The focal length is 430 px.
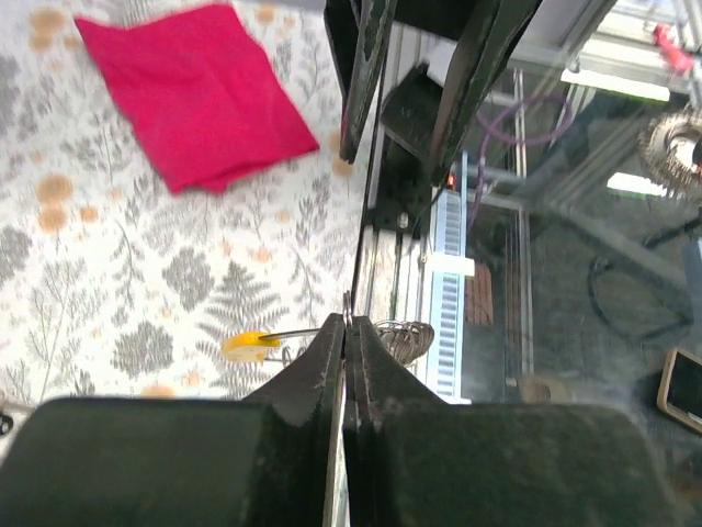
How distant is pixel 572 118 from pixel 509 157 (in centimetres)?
14.3

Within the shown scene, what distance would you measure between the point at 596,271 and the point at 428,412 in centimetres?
60.3

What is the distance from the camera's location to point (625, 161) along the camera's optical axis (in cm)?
63.0

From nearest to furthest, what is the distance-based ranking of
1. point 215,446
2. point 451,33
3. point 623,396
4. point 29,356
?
point 215,446
point 451,33
point 29,356
point 623,396

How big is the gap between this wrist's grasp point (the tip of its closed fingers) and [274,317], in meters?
0.338

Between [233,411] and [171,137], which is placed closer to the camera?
[233,411]

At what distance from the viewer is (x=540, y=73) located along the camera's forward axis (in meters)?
0.679

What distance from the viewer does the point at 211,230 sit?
0.504 metres

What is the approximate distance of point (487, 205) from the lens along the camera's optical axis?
1.864ft

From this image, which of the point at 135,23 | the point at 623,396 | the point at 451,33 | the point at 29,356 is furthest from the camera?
the point at 135,23

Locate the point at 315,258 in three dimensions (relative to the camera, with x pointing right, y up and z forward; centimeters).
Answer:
(-4.6, 1.3, 50.8)

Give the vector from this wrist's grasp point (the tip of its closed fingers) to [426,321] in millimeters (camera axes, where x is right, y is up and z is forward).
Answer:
(88, -42, 346)

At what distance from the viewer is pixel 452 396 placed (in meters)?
0.466

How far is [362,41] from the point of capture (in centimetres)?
12.1

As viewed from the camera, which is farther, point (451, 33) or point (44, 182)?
point (44, 182)

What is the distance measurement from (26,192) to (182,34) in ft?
0.962

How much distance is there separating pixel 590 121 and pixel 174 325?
65.9 cm

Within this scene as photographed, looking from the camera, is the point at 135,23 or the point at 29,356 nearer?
the point at 29,356

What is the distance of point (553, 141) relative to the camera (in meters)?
0.627

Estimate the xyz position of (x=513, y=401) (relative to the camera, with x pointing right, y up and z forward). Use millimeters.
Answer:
(178, -147, 473)

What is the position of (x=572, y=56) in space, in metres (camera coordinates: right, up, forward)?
(0.363, 0.353, 0.701)

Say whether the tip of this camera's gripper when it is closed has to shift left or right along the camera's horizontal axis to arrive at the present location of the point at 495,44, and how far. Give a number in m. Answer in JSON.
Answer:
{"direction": "right", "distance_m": 0.044}

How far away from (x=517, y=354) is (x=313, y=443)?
0.494 meters

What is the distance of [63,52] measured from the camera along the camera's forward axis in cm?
57.4

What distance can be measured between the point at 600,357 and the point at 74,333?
0.593 meters

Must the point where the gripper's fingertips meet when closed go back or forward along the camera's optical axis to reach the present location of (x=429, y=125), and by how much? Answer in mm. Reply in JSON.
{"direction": "forward", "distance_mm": 282}

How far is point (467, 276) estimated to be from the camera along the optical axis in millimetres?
524
